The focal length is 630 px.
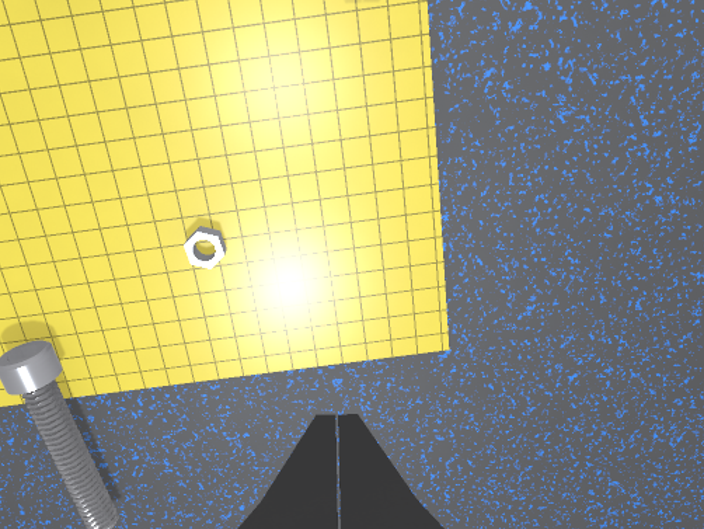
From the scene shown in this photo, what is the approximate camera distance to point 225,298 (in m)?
0.354

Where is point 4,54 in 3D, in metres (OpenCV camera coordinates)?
(-0.169, -0.102, 0.301)

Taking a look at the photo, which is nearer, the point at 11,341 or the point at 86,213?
the point at 86,213

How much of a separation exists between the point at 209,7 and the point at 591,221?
0.230 m

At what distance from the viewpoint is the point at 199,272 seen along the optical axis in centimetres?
34.8

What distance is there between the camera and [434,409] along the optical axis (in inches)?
15.47

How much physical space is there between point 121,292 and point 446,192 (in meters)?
0.190

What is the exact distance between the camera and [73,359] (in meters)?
0.363

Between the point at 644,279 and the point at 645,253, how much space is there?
0.055 ft

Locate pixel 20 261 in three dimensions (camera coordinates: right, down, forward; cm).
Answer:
(-18.3, -0.2, 33.9)

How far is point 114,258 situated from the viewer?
0.342 metres

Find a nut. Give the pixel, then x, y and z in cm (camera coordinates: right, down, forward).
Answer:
(197, 254), at (-8.4, -0.5, 33.8)

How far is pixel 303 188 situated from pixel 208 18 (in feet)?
0.311

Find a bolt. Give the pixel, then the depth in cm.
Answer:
(58, 428), 35.4 cm

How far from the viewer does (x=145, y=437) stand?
388 millimetres

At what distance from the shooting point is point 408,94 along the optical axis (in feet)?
1.051

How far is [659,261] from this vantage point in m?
0.365
